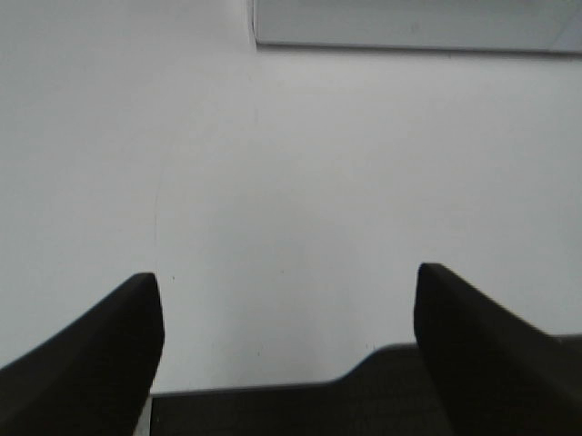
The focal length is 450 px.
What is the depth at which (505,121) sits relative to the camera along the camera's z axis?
0.457m

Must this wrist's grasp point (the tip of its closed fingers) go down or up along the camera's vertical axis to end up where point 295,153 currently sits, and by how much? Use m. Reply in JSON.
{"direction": "up", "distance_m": 0.073}

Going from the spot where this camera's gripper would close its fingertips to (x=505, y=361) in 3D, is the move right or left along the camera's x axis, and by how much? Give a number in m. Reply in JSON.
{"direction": "right", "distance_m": 0.037}

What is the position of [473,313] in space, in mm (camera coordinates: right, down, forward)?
(37, 23, 91)

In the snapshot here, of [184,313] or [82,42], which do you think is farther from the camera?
[82,42]

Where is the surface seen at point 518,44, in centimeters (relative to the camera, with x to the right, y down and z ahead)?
(25.5, -17.0, 50.4)

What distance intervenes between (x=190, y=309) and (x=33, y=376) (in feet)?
0.916

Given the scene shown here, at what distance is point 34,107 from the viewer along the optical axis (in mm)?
422

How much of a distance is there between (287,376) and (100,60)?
35.3 cm

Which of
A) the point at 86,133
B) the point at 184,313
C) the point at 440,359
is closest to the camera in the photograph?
the point at 440,359

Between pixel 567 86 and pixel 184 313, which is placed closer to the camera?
pixel 184 313

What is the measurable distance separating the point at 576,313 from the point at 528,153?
15.5 centimetres

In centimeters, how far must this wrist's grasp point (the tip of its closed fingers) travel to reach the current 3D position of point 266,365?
22.8

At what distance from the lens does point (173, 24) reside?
488 mm

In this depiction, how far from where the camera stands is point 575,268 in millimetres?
386

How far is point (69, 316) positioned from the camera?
1.112 ft

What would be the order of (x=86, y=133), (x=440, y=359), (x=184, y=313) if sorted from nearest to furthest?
1. (x=440, y=359)
2. (x=184, y=313)
3. (x=86, y=133)

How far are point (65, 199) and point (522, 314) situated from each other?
388 mm

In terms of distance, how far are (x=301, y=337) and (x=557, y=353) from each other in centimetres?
27.8

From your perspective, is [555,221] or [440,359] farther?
[555,221]

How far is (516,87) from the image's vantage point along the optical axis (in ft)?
1.577

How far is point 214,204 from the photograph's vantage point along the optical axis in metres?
0.390

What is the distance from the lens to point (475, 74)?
0.486 meters

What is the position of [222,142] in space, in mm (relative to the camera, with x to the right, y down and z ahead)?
(-63, -53, 422)

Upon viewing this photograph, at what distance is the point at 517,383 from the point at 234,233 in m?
0.316

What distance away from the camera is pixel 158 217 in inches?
14.97

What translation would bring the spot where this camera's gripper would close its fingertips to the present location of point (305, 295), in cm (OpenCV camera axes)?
(1.3, 4.6, 23.7)
